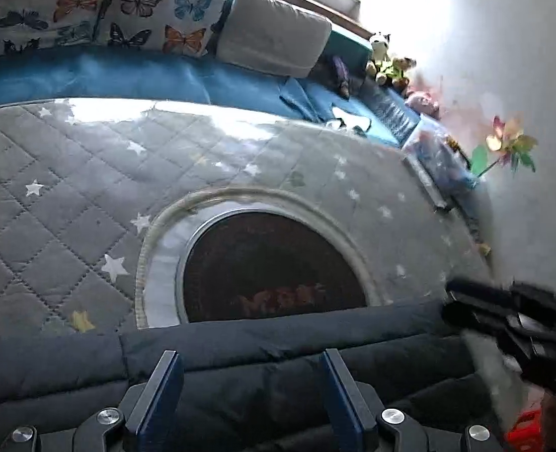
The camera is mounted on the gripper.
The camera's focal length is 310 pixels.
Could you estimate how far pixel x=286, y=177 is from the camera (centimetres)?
45.3

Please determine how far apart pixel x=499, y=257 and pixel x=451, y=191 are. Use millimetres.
477

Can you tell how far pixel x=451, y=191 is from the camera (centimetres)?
154.0

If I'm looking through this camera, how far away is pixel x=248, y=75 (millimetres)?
1541

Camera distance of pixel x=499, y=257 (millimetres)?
1429

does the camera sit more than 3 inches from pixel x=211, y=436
yep

